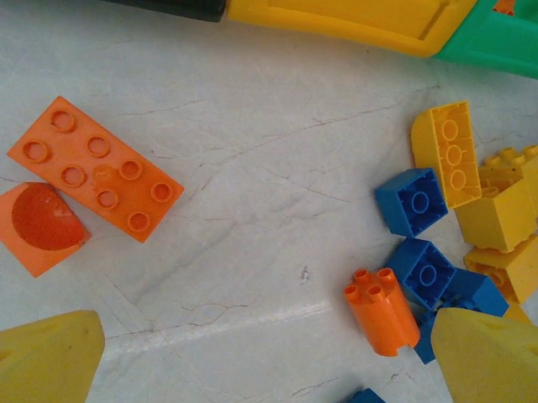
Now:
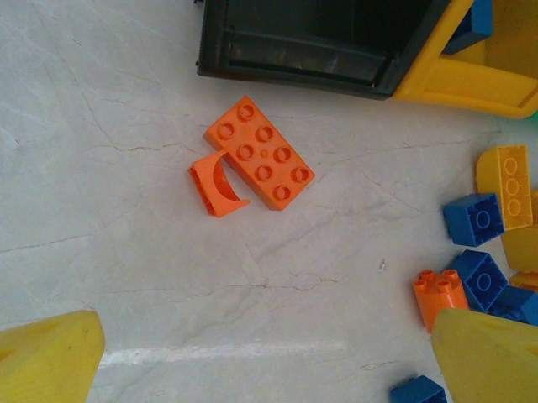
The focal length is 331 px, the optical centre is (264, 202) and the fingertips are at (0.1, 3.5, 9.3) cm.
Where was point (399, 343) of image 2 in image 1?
[338, 358]
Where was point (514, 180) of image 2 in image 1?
[455, 146]
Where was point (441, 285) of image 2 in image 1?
[373, 293]
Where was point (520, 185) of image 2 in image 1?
[464, 152]
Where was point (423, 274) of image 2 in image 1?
[356, 275]
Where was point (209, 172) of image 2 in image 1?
[7, 218]
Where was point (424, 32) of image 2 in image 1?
out of view
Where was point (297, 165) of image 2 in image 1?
[152, 181]
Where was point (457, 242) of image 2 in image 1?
[394, 231]
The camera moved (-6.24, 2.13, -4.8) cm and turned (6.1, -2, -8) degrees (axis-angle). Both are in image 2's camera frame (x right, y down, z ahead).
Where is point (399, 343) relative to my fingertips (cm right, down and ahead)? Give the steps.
Match in image 1: (338, 358)
Lens distortion: small
With the camera's turn undone = (338, 358) rotated by (-6.1, 2, 8) degrees = (328, 415)
Shift in y = 415 - 343 = 72 px
Pixels from centre = 415 - 202 = 213 px
Depth = (focal length · move down - pixels from centre · move ahead) / shift = (331 · 2.13 - 213 · (-4.8)) / 72 = (705.03 - (-1022.4)) / 72 = 1727.43 / 72 = 24.0 cm
Right of the camera ≈ 9.9 cm
Down from the camera ≈ 10.3 cm
From the fingertips = (right, down, depth) - fingertips = (9.9, 10.3, 24.0) - (0.1, 3.5, 9.3) = (9.8, 6.8, 14.7) cm
Between the fingers? no
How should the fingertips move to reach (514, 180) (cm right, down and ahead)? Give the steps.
Match in image 1: (455, 146)
Lens distortion: small
With the camera's turn undone = (455, 146) rotated by (-6.1, 2, 8) degrees = (473, 209)
Shift in x = 473 - 514 = -41 px
Pixels from centre = 473 - 264 = 209 px
Depth = (focal length · move right - pixels from centre · move ahead) / shift = (331 · (-6.24) - 209 · (-4.8)) / (-41) = (-2065.44 - (-1003.2)) / (-41) = -1062.24 / (-41) = 25.9 cm
Right of the camera ≈ 19.8 cm
Down from the camera ≈ -1.8 cm
From the fingertips = (right, down, depth) - fingertips = (19.8, -1.8, 25.9) - (0.1, 3.5, 9.3) = (19.7, -5.3, 16.6) cm
Between the fingers? no
